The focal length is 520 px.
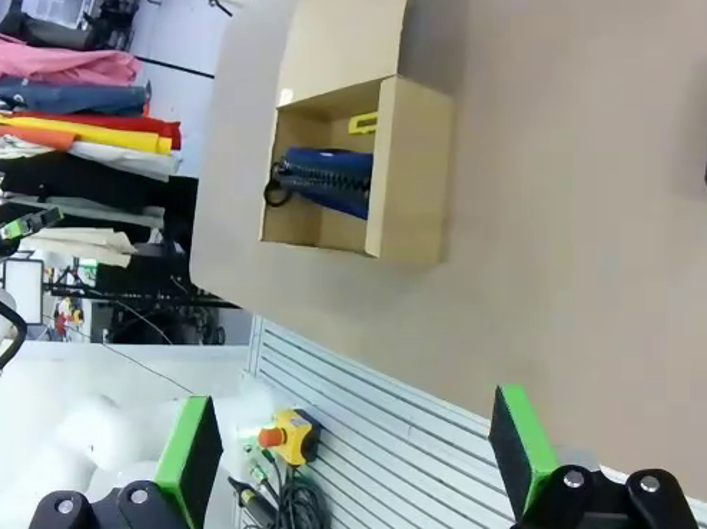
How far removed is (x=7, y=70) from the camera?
5.356ft

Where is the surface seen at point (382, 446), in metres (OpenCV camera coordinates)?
(0.047, 0.288, 0.785)

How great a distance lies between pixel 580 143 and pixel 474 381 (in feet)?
0.802

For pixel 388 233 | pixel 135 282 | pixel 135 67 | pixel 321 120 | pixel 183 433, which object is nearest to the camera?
pixel 183 433

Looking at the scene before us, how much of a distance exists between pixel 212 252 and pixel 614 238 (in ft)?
2.595

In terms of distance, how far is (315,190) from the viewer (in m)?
0.563

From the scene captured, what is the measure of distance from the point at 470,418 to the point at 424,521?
0.188 m

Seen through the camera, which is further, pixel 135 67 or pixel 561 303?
pixel 135 67

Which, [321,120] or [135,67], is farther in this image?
[135,67]

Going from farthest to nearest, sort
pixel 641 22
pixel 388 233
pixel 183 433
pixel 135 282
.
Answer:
pixel 135 282, pixel 388 233, pixel 641 22, pixel 183 433

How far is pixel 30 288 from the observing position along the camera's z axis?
51.20 inches

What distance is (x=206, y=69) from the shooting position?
353.0 centimetres

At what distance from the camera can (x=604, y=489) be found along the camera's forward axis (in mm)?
104

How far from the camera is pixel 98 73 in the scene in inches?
72.79

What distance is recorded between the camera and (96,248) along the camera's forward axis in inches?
74.07

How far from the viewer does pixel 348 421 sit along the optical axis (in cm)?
85.6

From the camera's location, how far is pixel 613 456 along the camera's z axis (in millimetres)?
365

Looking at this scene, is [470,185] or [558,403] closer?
[558,403]

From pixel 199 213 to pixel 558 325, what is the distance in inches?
32.99

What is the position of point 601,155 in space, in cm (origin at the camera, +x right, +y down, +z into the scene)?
(20.8, -9.1, 39.4)

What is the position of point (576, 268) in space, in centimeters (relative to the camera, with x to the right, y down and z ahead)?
(18.8, 0.4, 41.1)

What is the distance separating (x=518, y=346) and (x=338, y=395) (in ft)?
1.611

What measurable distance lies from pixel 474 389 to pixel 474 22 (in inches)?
15.14
